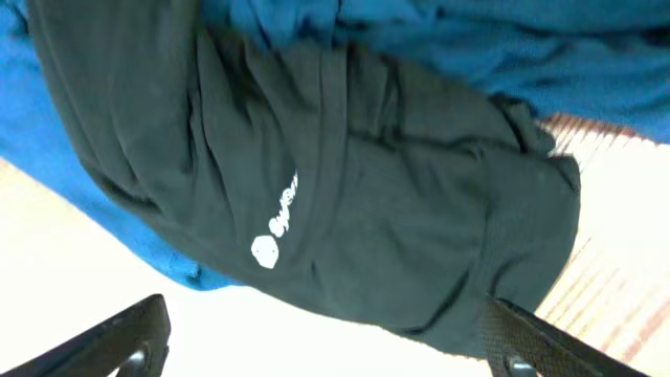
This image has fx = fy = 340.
[request] Viewed in portrait after a clockwise quarter-turn, does the dark blue garment at <36, 148> lie toward the bottom or top?
[reply] top
[request] To centre the dark blue garment at <36, 148> by trimming the frame, which side should I trim, left or right?
[reply] right
[request] To come at the small white logo at <264, 246> from its side facing away from the gripper, should you approach it from its right or left, in the camera's view?
[reply] left
